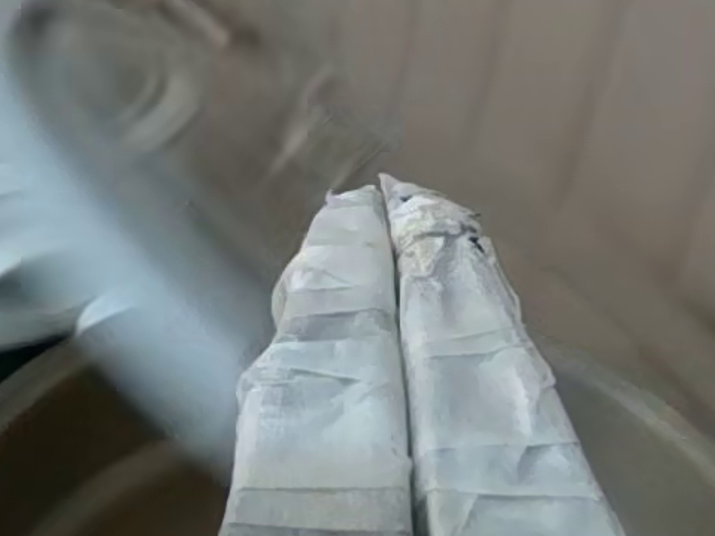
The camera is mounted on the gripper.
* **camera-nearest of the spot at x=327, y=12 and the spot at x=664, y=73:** The spot at x=664, y=73
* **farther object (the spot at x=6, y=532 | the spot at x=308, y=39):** The spot at x=308, y=39
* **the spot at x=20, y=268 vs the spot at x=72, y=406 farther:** The spot at x=20, y=268
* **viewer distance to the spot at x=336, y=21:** 0.64 m
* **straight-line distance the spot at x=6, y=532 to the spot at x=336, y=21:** 0.40 m
